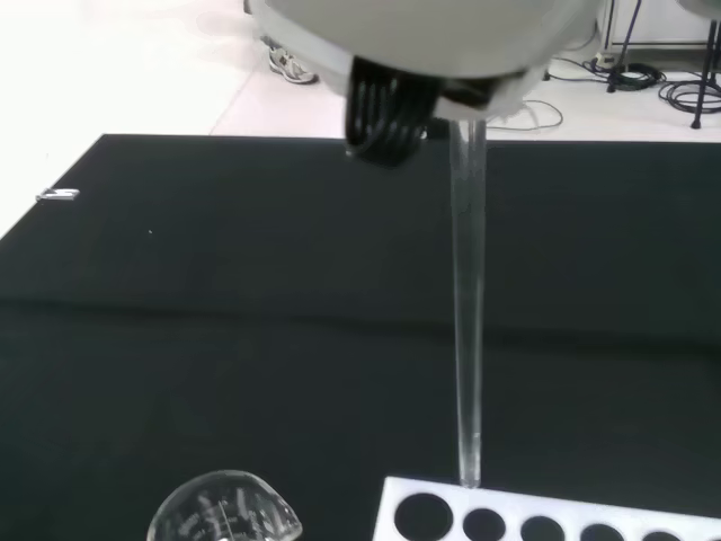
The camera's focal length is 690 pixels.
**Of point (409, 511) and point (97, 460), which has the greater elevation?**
point (409, 511)

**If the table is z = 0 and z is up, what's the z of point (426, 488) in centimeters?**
8.4 cm

